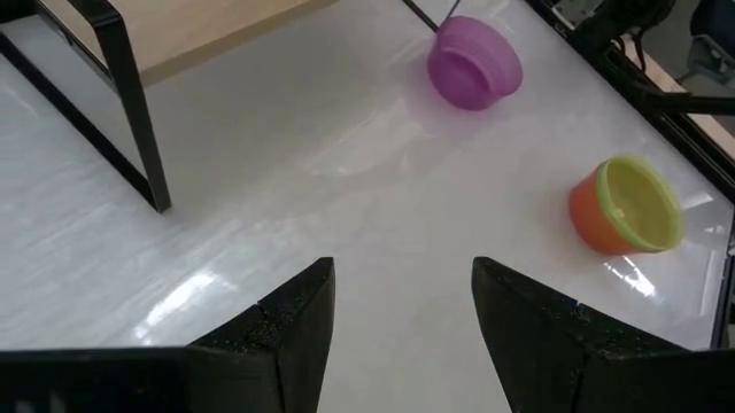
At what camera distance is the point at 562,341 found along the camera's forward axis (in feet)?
0.212

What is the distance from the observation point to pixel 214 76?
35.1 centimetres

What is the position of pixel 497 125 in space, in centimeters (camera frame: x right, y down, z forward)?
(16.6, -11.1, 48.5)

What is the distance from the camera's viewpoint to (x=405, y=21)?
0.495 metres

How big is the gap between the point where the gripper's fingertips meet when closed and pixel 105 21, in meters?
0.137

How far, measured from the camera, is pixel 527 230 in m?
0.431

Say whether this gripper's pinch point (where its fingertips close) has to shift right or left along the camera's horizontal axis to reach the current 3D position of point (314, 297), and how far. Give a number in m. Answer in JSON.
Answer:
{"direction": "left", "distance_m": 0.022}

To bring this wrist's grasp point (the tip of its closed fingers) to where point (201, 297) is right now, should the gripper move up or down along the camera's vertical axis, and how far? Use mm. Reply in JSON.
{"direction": "down", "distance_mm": 45}

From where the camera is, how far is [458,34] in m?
0.468

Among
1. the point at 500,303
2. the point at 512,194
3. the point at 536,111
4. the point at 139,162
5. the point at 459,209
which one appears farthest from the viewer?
the point at 536,111

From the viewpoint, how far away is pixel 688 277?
0.513 m

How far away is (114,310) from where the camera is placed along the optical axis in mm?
250

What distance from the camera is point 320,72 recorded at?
0.404m

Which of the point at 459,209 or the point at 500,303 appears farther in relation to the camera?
the point at 459,209

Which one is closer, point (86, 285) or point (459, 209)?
point (86, 285)

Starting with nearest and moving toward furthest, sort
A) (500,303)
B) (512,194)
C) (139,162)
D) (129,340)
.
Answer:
(500,303) → (129,340) → (139,162) → (512,194)

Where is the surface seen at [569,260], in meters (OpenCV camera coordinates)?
(0.235, 0.059, 0.437)

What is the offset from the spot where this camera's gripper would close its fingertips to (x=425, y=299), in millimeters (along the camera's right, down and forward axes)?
(41, 64, 236)

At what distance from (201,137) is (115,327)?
0.536 feet

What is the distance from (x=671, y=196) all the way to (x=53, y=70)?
67.9cm

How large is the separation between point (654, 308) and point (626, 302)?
49 millimetres

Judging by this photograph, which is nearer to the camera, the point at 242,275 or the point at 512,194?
the point at 242,275

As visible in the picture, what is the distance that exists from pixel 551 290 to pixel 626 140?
2.127ft

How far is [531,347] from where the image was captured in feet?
0.246

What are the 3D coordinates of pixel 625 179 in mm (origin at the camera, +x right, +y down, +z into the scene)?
(336, -41, 486)

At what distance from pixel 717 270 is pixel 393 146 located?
534mm

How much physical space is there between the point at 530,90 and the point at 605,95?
184mm
